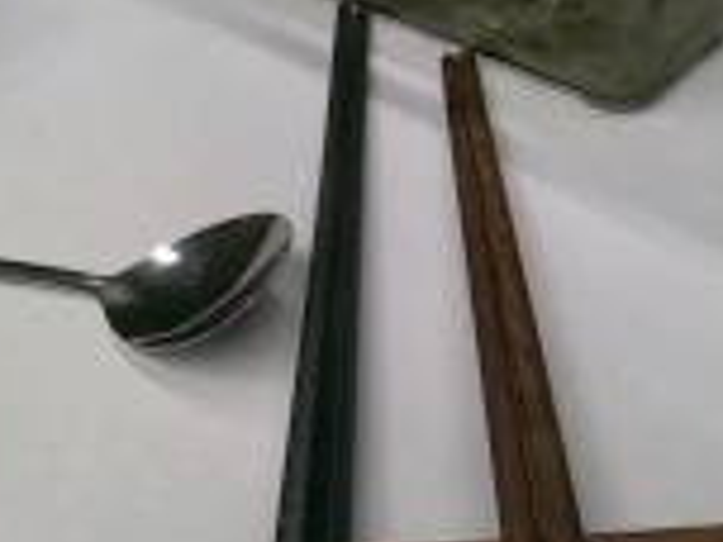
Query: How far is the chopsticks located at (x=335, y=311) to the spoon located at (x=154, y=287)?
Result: Taking depth into account, the chopsticks located at (x=335, y=311) and the spoon located at (x=154, y=287) are 40 mm apart.
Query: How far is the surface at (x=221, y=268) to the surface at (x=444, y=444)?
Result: Taking depth into account, the surface at (x=221, y=268) and the surface at (x=444, y=444) are 59 mm apart.
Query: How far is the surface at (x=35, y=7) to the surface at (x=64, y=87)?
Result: Taking depth into account, the surface at (x=35, y=7) and the surface at (x=64, y=87) are 57 mm apart.
